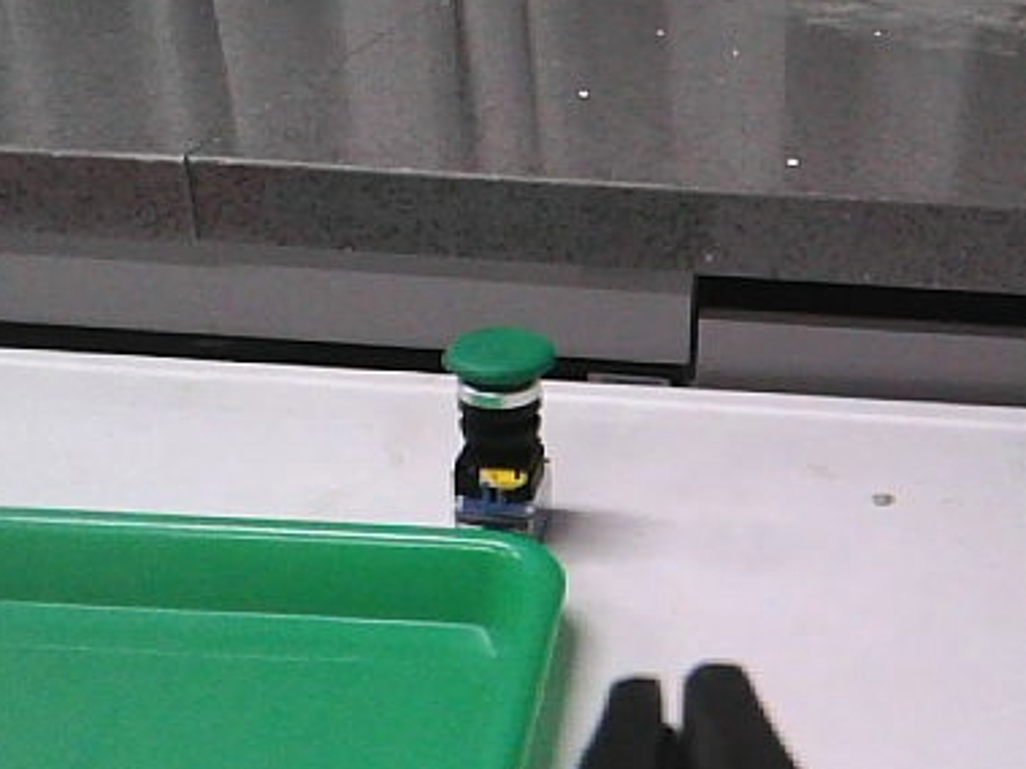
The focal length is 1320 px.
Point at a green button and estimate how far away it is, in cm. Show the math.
Position in the image: (494, 358)
Opposite edges: (445, 357), (553, 357)
Size in the image = 553 - 445 = 108 px
Physical size ≈ 3.7 cm
Depth = focal length * physical size / size in the image = 1320 * 3.7 / 108 = 45.2 cm
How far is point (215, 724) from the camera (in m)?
0.404
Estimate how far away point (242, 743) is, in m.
0.396
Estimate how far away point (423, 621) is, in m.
0.449
